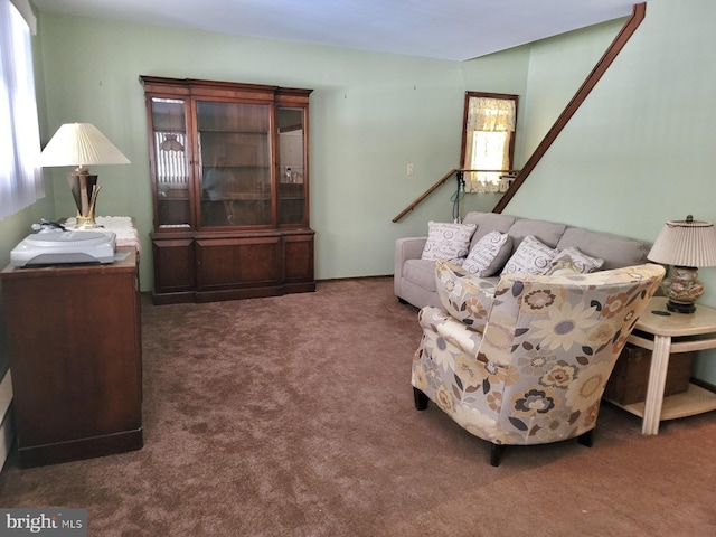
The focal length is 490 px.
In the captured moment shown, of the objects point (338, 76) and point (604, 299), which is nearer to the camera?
point (604, 299)

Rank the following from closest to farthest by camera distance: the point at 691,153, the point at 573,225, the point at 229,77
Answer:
the point at 691,153 < the point at 573,225 < the point at 229,77

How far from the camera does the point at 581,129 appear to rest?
149 inches

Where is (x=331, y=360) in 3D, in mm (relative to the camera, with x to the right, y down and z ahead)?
(-177, 622, 3332)

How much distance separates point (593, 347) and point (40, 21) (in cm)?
475

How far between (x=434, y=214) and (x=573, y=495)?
4.14 m

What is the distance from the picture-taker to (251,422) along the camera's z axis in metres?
2.54

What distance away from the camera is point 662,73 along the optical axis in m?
3.15

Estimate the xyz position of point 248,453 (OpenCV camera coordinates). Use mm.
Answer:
(-499, 847, 2262)

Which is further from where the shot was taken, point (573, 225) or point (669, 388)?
point (573, 225)

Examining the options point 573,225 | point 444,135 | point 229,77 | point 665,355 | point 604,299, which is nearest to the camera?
point 604,299

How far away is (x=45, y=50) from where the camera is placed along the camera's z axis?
13.5 ft

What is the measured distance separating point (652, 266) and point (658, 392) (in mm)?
762

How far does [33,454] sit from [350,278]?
3796 millimetres

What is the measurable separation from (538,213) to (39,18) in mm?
4443

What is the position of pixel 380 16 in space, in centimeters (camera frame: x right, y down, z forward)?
(18, -200, 392)

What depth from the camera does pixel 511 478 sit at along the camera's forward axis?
2.12 m

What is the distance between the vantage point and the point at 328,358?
3369mm

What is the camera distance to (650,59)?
3.23 metres

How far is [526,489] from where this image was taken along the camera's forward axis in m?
2.05

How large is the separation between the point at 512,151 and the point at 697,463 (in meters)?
4.42

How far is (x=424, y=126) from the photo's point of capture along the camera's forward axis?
559 centimetres

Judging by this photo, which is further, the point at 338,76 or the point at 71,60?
the point at 338,76
